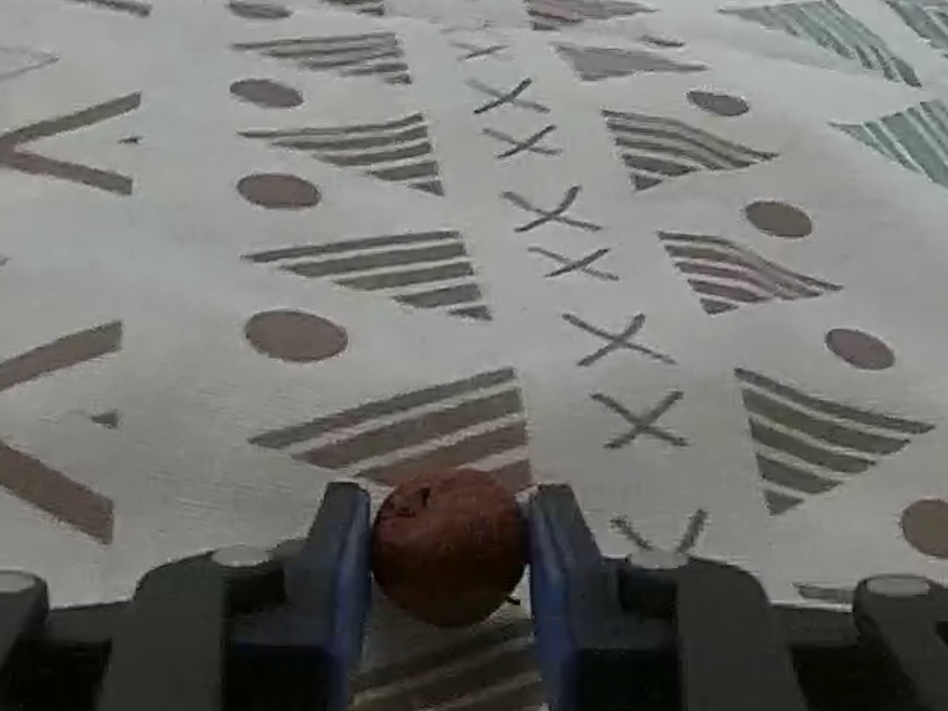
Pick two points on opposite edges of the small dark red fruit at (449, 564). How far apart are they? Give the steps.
Actual size ≈ 2.3 cm
Edges: (449, 469), (449, 627)
Size in the image = 627 - 469 = 158 px
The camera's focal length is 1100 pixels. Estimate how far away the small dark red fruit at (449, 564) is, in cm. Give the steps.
Distance = focal length · actual size / size in the image = 1100 · 2.3 / 158 = 16.0 cm
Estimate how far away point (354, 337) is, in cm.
19.7
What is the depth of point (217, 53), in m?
0.275
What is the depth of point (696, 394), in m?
0.205
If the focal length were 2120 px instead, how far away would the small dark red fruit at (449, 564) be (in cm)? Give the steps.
Distance = focal length · actual size / size in the image = 2120 · 2.3 / 158 = 30.9 cm
